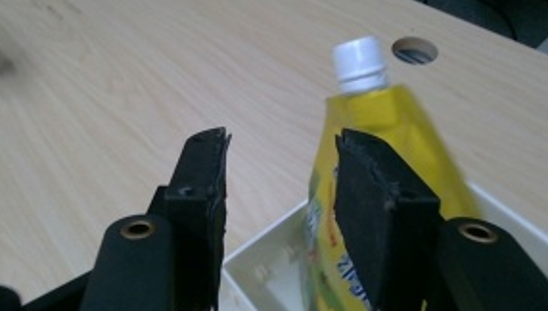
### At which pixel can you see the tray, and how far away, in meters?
column 257, row 269, 0.305m

